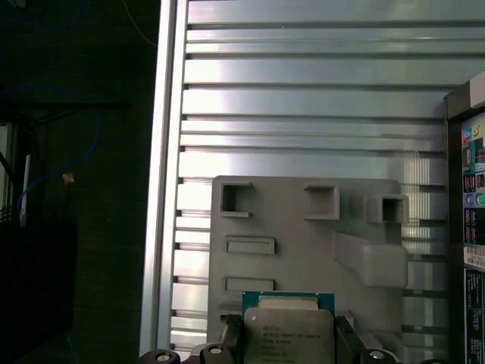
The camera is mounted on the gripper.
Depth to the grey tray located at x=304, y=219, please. 34.4 centimeters
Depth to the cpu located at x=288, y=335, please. 11.9 centimeters
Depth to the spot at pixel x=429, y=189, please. 34.2 centimeters
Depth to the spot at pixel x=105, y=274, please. 119.7 centimeters
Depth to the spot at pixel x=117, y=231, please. 120.9 centimeters
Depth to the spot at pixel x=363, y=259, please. 20.9 centimeters
